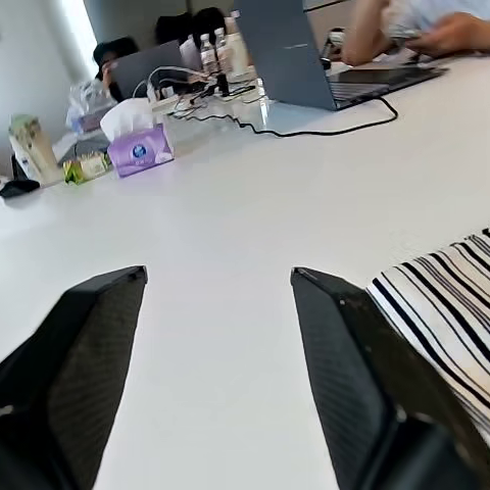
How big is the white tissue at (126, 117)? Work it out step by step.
Real span: about 10.6 cm
Edge pixels: (101, 127), (151, 109)
Apparent span = sqrt((151 - 101)^2 + (127 - 109)^2) = 53 px
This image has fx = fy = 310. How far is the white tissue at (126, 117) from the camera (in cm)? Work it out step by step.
Distance = focal length * real span / apparent span = 310 * 10.6 / 53 = 62.0 cm
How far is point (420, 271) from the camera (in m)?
0.199
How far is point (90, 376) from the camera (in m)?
0.064
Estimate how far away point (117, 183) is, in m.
0.605
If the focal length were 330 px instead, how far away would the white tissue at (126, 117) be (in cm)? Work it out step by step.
Distance = focal length * real span / apparent span = 330 * 10.6 / 53 = 66.0 cm
